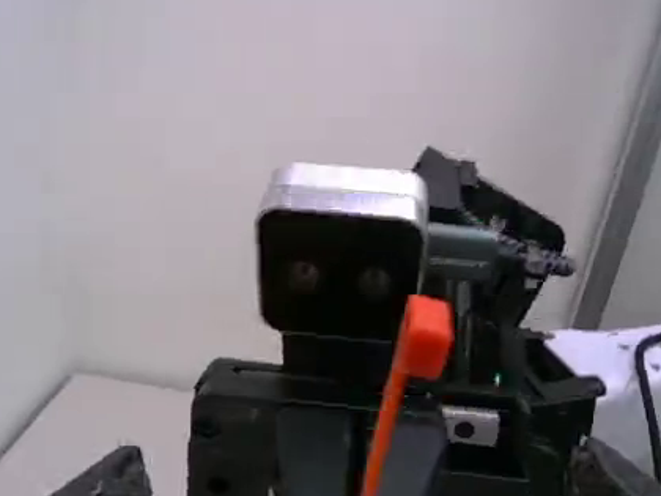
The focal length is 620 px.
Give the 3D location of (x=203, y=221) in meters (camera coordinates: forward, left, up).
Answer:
(0.928, 0.188, 0.040)

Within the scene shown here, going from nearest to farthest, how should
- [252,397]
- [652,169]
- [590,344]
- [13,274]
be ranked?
[252,397], [590,344], [13,274], [652,169]

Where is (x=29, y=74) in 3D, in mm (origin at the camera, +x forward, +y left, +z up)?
(753, 363, 209)

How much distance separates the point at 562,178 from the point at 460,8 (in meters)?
0.280

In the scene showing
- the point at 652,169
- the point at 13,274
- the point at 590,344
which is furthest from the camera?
the point at 652,169

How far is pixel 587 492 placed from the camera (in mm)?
84

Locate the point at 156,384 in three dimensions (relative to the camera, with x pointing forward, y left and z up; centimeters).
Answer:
(102.8, 28.7, -22.7)

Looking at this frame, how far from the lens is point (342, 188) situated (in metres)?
0.154

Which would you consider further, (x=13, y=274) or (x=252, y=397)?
(x=13, y=274)

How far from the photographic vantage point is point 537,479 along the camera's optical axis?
0.263 metres

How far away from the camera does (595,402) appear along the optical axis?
0.280 meters

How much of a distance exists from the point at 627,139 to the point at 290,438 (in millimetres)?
822

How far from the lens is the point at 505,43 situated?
820 millimetres

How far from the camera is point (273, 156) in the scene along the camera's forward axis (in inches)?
35.01

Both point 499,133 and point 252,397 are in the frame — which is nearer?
point 252,397

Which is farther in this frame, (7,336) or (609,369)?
(7,336)

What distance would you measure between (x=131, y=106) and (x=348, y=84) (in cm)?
30.7

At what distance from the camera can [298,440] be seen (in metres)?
0.157

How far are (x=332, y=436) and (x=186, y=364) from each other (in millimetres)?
899

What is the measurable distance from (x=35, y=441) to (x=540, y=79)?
0.855 meters

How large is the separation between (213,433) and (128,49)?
78.5cm

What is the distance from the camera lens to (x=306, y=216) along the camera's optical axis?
14.8 centimetres

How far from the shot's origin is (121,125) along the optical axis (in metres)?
0.884
